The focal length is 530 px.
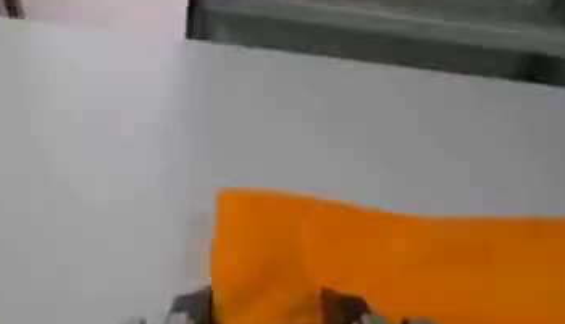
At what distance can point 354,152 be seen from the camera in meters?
0.336

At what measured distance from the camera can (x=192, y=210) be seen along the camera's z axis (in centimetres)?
26.3

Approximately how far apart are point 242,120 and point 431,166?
12.3 cm

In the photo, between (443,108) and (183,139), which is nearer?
(183,139)

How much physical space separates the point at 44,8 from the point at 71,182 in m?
1.616

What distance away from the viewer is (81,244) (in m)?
0.229

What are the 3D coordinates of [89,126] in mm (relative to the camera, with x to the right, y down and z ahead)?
(-119, -22, 319)

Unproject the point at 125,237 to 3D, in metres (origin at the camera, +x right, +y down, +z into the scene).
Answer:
(-0.072, 0.035, 0.237)

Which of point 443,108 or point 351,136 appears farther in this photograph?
point 443,108

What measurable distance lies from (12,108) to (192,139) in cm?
11.7

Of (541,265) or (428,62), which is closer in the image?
(541,265)

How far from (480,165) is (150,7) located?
150.8cm

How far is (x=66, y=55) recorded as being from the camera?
40.7 cm

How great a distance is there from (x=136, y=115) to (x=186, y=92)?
0.165 feet

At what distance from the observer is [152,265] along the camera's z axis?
0.225 meters

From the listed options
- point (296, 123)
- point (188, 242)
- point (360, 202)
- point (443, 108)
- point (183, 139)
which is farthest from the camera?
point (443, 108)

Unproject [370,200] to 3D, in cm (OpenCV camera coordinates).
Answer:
(4.7, 2.1, 29.2)

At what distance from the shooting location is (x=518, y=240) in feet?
0.894

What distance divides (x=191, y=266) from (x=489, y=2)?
3.857ft

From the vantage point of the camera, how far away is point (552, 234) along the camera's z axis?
281 millimetres

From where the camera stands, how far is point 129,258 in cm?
22.7

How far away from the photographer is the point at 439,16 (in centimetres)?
111.9

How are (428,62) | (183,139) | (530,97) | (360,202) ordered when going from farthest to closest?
(428,62), (530,97), (183,139), (360,202)
